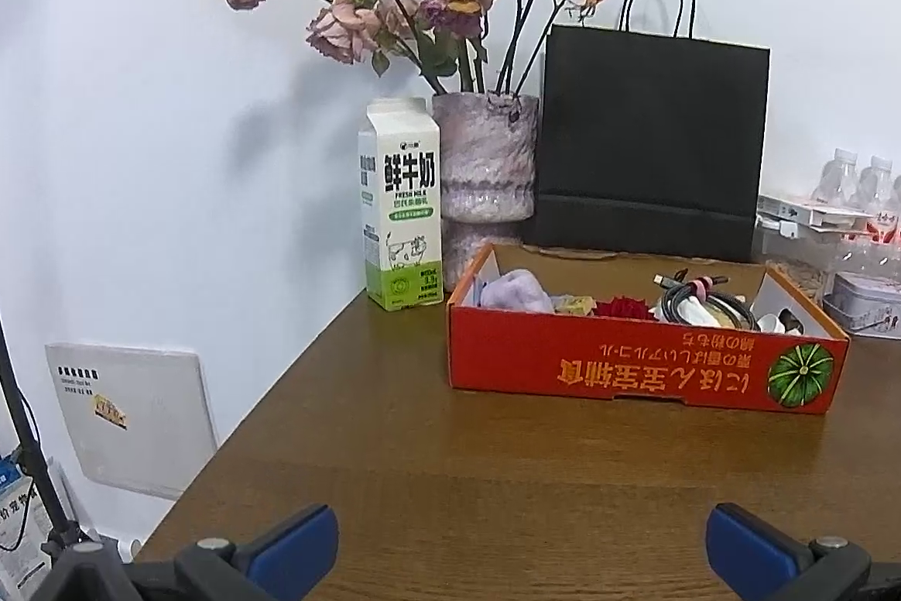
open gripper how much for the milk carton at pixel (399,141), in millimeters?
approx. 85 millimeters
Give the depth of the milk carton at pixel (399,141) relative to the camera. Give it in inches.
approx. 21.9 inches
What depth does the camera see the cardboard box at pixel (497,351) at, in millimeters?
approx. 443 millimeters
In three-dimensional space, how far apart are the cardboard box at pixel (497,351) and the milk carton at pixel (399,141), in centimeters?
approx. 27.1 centimeters
